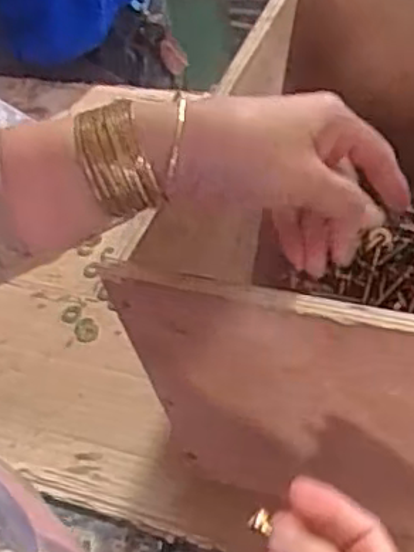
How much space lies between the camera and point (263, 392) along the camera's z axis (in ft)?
1.501

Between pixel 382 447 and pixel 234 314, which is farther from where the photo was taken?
pixel 382 447

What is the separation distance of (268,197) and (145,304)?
0.090m

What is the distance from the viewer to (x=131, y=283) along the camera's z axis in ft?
1.397

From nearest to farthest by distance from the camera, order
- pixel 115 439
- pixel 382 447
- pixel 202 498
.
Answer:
pixel 382 447, pixel 202 498, pixel 115 439

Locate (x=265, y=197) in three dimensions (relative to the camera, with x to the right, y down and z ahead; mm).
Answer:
(30, -40, 405)

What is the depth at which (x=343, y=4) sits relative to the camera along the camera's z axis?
612 millimetres

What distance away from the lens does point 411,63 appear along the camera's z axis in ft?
2.098

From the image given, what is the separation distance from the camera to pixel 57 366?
714 millimetres

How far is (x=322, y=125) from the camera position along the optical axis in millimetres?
396

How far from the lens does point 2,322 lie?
2.517 ft

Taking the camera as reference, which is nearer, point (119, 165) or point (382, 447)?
point (119, 165)

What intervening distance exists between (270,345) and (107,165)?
0.411 feet

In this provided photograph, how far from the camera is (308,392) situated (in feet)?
1.433

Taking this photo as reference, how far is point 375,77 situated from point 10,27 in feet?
1.901

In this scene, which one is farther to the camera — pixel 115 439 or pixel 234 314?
pixel 115 439

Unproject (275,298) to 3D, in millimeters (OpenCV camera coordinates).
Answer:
(34, 11, 389)

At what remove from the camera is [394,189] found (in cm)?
44.1

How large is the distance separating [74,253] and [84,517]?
29.3cm

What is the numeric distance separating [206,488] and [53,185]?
0.953ft

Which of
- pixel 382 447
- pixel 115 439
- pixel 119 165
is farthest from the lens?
pixel 115 439

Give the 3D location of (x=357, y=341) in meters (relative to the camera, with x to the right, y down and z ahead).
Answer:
(0.074, 0.032, 0.382)

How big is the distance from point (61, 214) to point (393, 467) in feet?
0.795
